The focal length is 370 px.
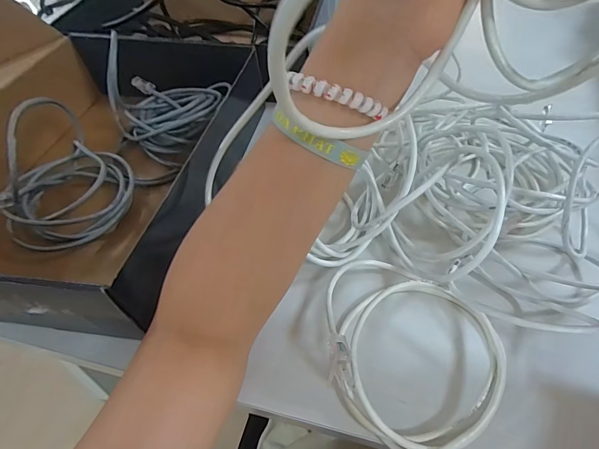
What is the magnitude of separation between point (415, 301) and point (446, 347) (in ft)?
0.151

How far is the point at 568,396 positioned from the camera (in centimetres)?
23.8

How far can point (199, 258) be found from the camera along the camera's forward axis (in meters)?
0.231

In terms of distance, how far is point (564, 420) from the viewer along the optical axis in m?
0.227

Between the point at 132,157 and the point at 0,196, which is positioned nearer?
the point at 0,196

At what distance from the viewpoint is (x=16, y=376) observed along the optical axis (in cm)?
124.3

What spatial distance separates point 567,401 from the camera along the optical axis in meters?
0.235

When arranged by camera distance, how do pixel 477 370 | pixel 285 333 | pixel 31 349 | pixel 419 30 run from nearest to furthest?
pixel 419 30
pixel 477 370
pixel 285 333
pixel 31 349

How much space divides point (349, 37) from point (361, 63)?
0.48 inches

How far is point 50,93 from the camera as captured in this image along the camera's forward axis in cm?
48.7

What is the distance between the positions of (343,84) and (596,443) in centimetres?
27.8

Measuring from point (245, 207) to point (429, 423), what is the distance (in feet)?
0.635

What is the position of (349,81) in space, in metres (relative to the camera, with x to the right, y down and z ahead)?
(0.026, -0.068, 0.179)

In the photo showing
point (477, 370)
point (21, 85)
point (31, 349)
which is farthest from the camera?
point (31, 349)

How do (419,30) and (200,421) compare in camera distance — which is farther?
(200,421)

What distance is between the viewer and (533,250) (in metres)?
0.321

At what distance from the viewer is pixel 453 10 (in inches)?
6.78

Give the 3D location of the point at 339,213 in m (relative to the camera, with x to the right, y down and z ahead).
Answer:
(0.045, -0.011, 0.380)

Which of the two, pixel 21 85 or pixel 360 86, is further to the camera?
pixel 21 85

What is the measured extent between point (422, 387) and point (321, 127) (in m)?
0.207

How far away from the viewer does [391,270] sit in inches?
12.84

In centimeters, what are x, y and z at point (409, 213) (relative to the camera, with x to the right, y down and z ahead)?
(11.7, -1.1, 37.1)
